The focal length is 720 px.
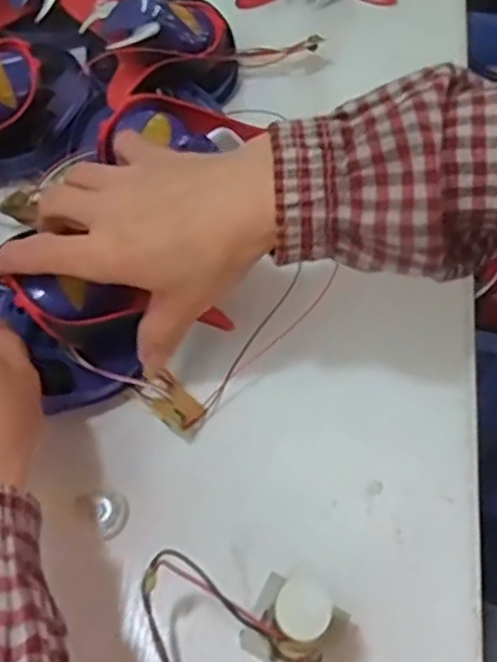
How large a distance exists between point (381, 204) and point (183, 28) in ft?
0.836

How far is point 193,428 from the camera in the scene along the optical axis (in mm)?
412

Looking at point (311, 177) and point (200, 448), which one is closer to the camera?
point (311, 177)

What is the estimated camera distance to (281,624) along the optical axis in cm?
28.1

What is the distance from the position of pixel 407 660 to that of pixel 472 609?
40 millimetres

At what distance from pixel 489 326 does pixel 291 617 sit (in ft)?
1.232

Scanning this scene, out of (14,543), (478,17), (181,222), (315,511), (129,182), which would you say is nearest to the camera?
(14,543)

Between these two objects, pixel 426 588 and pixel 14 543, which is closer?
pixel 14 543

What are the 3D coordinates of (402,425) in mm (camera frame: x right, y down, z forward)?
(86, 51, 412)

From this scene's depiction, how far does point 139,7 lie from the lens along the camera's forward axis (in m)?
0.467

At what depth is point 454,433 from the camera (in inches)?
16.08

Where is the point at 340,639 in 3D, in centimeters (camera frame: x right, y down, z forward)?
(4.2, 13.6, 34.7)

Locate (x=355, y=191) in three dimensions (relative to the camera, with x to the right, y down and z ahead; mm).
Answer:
(45, -59, 299)

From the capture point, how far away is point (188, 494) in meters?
0.399

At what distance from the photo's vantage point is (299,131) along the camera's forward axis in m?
0.309

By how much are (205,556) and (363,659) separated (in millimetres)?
89

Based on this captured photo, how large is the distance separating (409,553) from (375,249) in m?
0.165

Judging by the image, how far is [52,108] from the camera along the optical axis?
1.629 feet

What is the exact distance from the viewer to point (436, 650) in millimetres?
362

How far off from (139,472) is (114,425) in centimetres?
3.0

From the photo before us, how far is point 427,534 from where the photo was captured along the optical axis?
0.387 metres

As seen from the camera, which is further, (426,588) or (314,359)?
(314,359)

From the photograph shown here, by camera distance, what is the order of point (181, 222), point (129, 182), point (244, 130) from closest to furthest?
point (181, 222) → point (129, 182) → point (244, 130)
